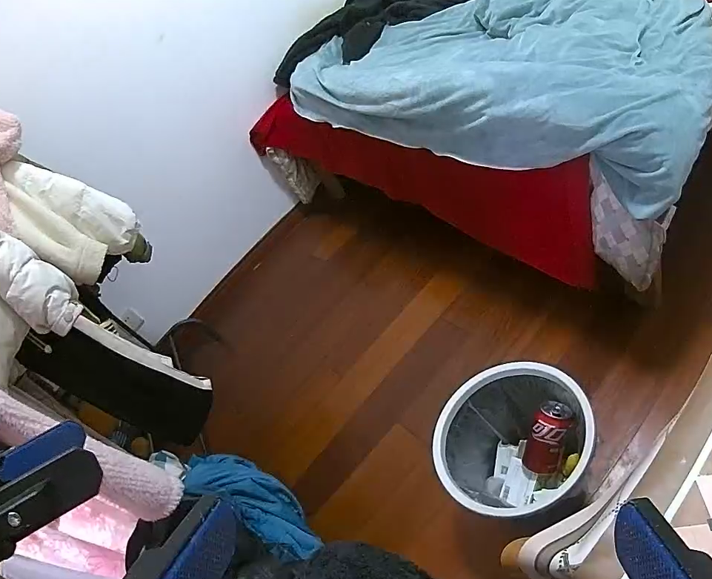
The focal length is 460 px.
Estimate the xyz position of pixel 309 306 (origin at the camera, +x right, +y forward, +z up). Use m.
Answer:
(-0.157, 1.541, -0.055)

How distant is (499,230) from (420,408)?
46.5 cm

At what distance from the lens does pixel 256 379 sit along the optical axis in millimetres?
1435

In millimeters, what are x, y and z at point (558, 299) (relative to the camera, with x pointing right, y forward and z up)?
(492, 1047, -13)

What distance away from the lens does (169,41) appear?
1.43 meters

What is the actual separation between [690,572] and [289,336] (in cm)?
146.4

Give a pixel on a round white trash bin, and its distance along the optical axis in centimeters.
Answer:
[447, 451], 67.0 centimeters

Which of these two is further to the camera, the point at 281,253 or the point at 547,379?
the point at 281,253

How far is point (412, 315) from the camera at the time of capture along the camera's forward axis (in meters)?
1.27

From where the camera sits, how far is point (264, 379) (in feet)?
4.65

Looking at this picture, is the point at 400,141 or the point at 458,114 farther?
the point at 400,141

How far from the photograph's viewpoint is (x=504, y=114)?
2.442 feet

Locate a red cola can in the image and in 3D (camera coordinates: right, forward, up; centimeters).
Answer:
[550, 435], at (29.5, 62.7, -21.8)

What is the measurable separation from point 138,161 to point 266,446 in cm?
114.6

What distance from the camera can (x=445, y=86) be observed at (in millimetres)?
851

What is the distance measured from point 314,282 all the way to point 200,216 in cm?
58.5

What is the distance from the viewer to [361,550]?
0.42m

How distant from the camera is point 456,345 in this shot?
1.12 meters

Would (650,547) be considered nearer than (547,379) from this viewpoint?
Yes
